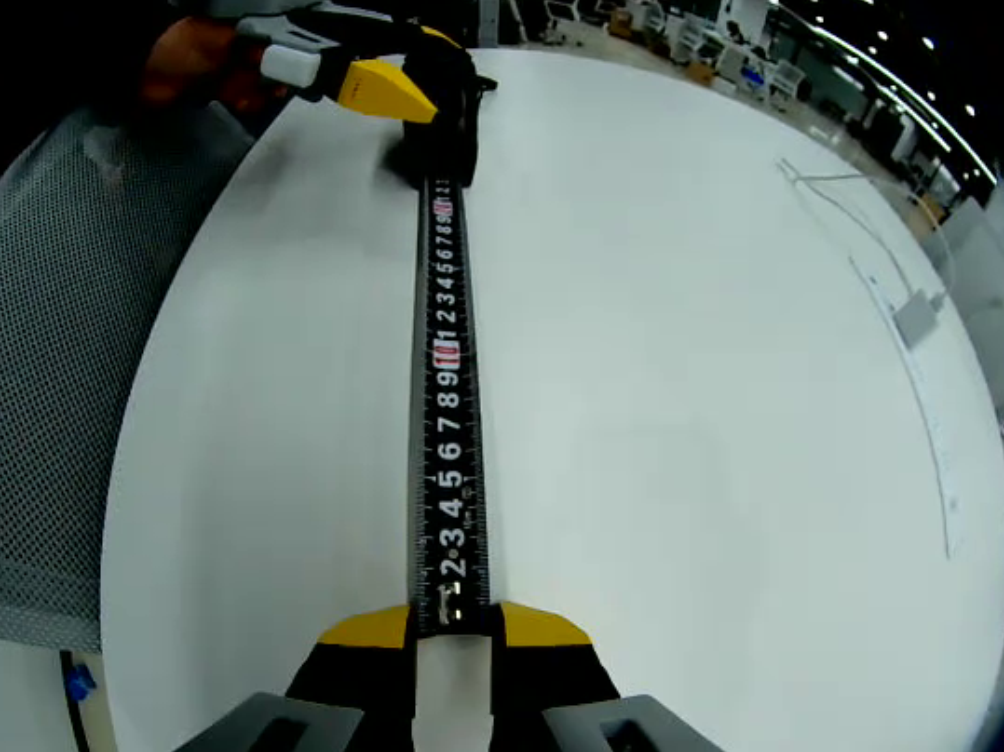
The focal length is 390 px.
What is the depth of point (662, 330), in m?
0.165
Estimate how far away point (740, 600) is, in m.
0.116
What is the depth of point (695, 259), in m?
0.184
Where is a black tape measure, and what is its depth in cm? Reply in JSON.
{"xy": [447, 568], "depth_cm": 10.9}
